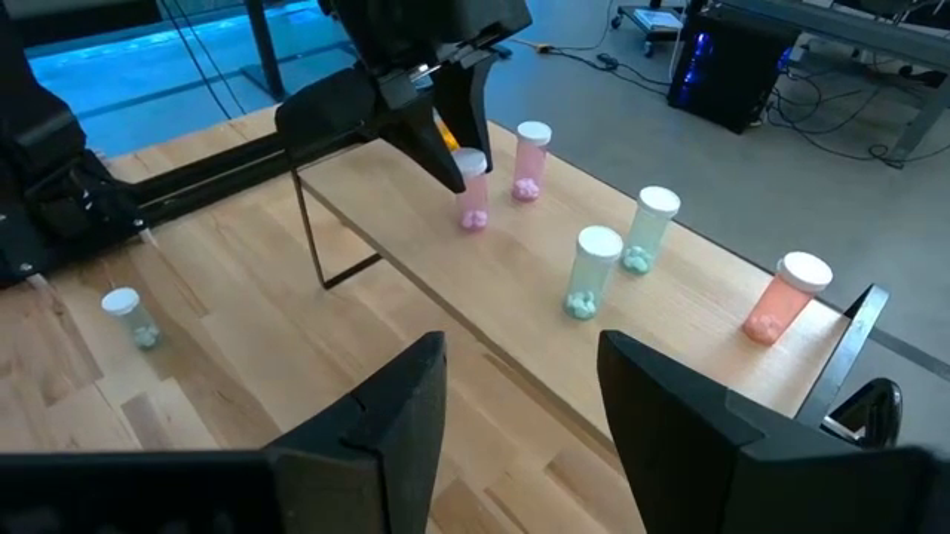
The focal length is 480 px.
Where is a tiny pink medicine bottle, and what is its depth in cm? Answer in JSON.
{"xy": [803, 273], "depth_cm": 27.5}
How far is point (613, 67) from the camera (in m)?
3.096
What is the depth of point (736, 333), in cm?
32.0
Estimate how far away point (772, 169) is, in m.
2.314
